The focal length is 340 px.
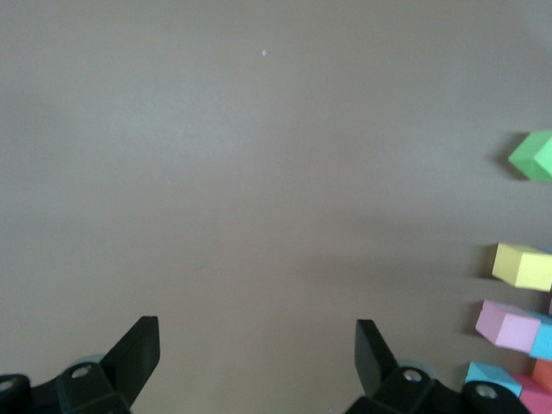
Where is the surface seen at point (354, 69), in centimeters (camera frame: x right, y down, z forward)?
(13.0, -24.4, 57.4)

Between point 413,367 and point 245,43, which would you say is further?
point 245,43

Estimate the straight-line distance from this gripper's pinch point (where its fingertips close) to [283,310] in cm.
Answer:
48.7

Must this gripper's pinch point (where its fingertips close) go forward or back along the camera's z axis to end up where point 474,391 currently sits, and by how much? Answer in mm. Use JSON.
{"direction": "back", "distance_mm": 68}

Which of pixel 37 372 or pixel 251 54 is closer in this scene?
pixel 251 54

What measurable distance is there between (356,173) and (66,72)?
0.54 meters

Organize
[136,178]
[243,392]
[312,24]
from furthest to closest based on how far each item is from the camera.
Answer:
[243,392] > [136,178] > [312,24]

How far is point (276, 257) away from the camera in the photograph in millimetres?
620

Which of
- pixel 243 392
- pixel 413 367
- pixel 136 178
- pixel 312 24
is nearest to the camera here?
pixel 413 367

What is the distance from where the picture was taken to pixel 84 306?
64.0 cm

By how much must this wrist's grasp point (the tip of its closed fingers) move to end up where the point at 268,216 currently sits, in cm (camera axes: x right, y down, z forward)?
(-0.8, -5.2, 44.6)

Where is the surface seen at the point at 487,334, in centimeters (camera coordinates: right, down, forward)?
(37.7, 22.3, 59.7)

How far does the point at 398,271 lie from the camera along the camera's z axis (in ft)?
2.03

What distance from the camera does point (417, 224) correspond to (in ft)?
2.00

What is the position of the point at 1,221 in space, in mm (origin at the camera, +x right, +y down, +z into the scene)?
(-519, 20, 620)

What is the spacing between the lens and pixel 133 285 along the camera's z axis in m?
0.63

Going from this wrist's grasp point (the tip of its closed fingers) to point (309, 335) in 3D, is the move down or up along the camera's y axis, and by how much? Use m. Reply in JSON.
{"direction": "down", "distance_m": 0.178}

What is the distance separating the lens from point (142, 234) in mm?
619

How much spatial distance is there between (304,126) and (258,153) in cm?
9.4

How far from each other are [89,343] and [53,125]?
1.375 feet

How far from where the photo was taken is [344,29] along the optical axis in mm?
566

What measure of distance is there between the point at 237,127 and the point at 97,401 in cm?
54.1

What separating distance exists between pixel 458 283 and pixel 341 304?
0.725ft

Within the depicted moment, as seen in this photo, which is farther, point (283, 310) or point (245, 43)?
point (283, 310)

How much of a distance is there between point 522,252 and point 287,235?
15.68 inches

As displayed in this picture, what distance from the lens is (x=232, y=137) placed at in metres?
0.59

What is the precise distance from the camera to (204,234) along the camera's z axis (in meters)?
0.62
